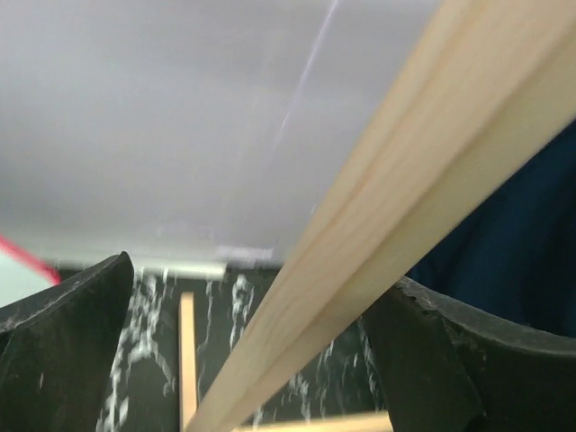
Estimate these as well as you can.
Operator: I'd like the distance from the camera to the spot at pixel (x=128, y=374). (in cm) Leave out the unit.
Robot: 33.9
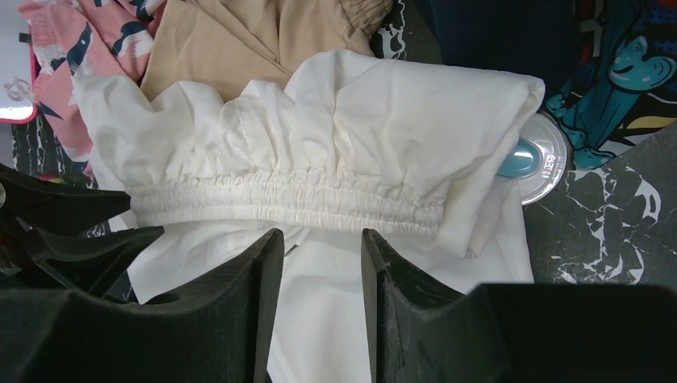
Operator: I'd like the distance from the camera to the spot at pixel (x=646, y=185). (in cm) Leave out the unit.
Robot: 21.9
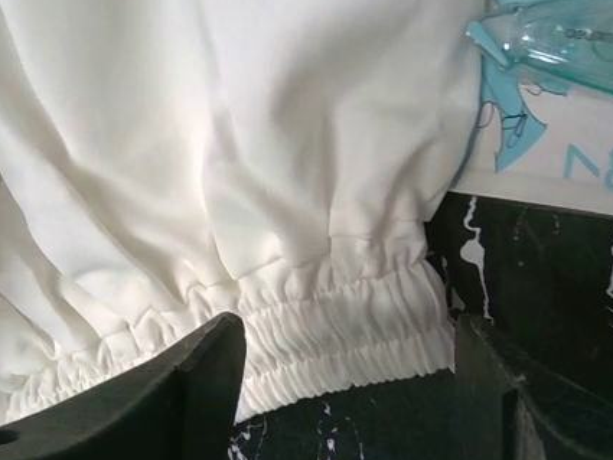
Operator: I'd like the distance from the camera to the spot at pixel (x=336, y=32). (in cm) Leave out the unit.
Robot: 13.8
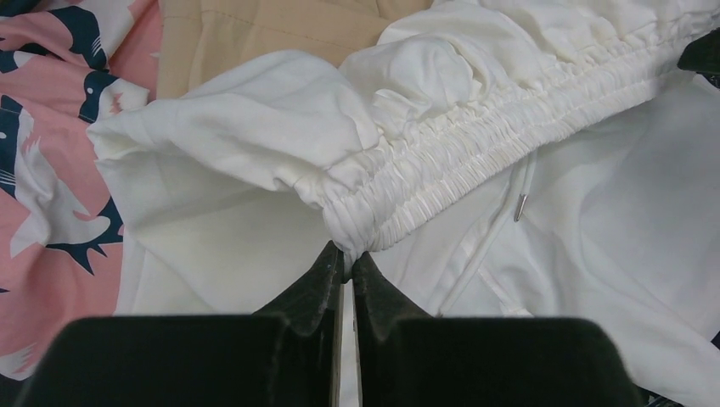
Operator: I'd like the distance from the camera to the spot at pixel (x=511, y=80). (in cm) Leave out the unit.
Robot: 19.1
